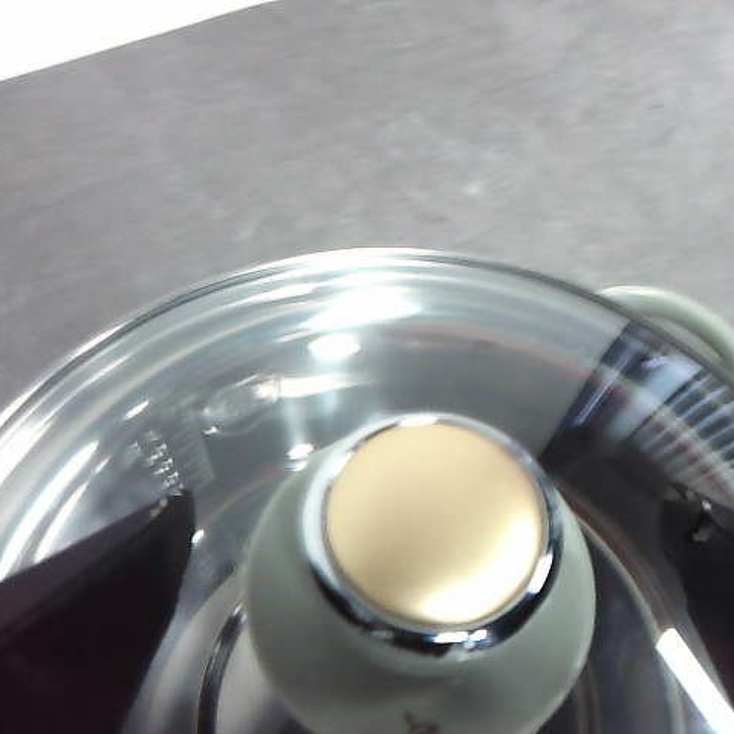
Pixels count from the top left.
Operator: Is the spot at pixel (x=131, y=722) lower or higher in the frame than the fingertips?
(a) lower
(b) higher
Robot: (a) lower
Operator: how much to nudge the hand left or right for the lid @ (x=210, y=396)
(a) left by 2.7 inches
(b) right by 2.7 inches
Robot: (a) left by 2.7 inches
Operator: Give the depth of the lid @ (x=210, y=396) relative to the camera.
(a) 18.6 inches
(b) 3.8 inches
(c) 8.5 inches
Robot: (c) 8.5 inches
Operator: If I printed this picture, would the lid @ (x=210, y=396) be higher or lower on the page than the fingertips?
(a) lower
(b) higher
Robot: (b) higher
